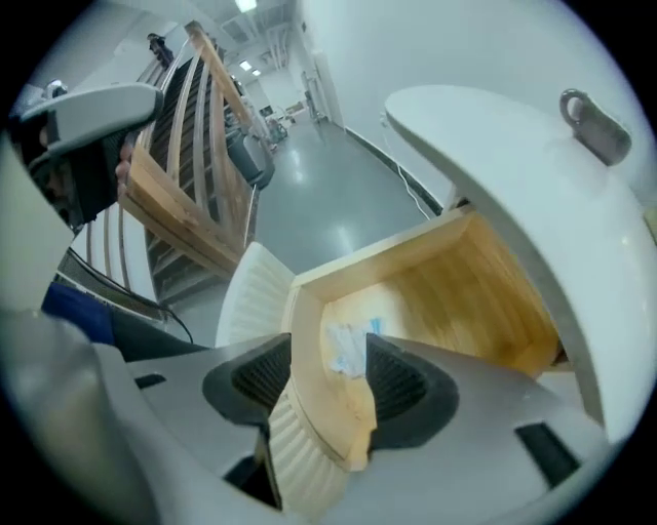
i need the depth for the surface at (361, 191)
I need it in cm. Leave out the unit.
119.2
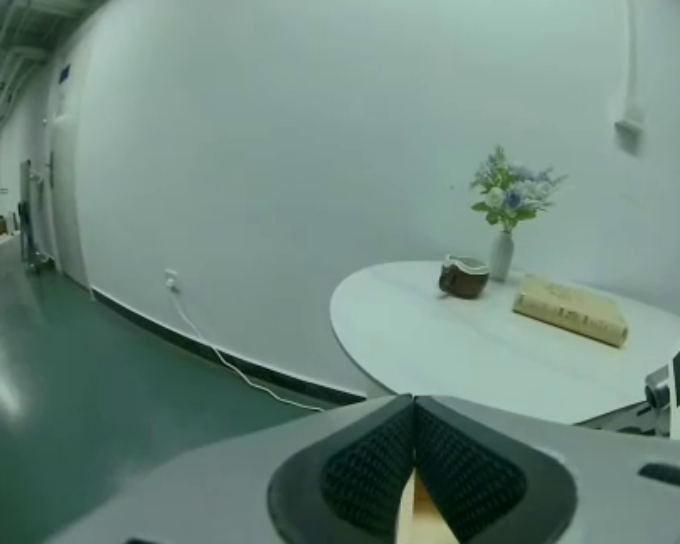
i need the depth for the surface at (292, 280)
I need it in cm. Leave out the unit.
97.2
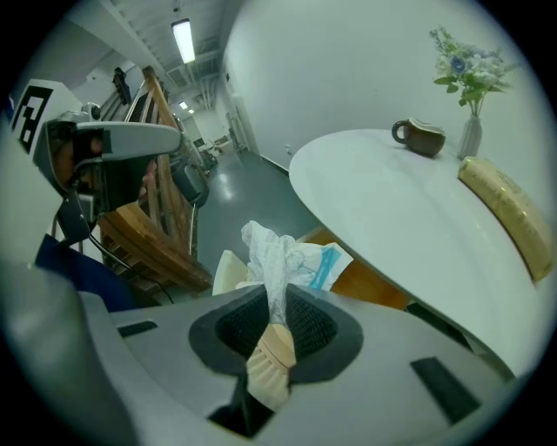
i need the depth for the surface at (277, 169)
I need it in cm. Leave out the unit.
198.7
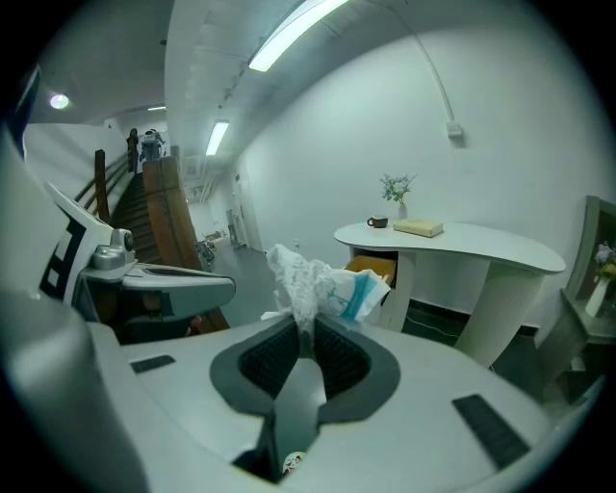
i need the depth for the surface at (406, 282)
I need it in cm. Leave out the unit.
68.7
